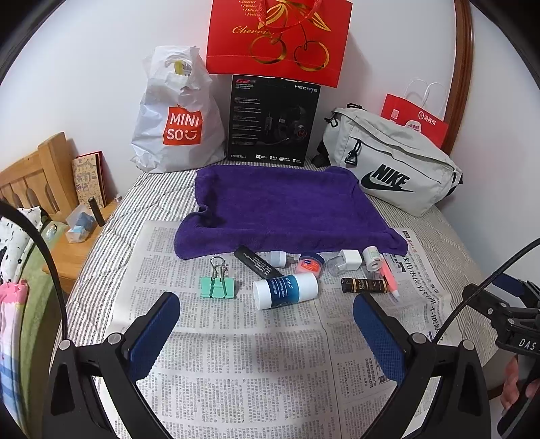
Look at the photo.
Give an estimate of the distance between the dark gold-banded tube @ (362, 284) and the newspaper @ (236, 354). Straight line: 199mm.
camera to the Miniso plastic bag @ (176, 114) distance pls The depth is 360mm.
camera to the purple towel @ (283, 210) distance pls About 389mm.
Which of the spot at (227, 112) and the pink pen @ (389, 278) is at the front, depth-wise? The pink pen @ (389, 278) is closer to the camera.
